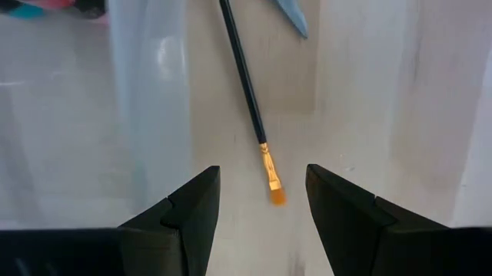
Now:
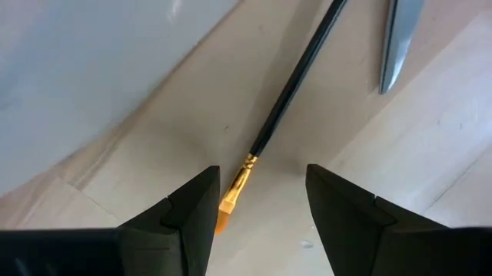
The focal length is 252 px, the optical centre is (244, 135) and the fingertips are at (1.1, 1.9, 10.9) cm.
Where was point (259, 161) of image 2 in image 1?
[269, 143]
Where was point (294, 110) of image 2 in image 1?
[262, 91]
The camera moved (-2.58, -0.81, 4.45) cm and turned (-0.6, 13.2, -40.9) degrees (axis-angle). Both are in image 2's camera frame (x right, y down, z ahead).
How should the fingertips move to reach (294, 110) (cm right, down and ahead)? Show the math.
In image 1: (262, 91)
Lens distortion: small
With the camera's turn undone = (262, 91) rotated by (0.6, -13.2, 40.9) degrees = (234, 91)
Parallax in x = 234 - 294 = -60 px
Pixels from centre = 234 - 244 = -10 px
Depth = (focal length × move right - pixels from centre × move ahead) / parallax = (252 × (-2.58) - (-10) × 4.45) / (-60) = (-650.16 - (-44.5)) / (-60) = -605.66 / (-60) = 10.1 cm
Right of the camera = (x - centre x) × depth / focal length = (294 - 244) × 10.1 / 252 = 2.0 cm
Down from the camera = (y - centre y) × depth / focal length = (110 - 135) × 10.1 / 252 = -1.0 cm
From the fingertips = (right, down, depth) - fingertips = (2.0, -1.0, 10.1) - (1.1, 1.9, 10.9) = (0.9, -2.9, -0.8) cm
If I closed now, would that point be between the fingertips? no
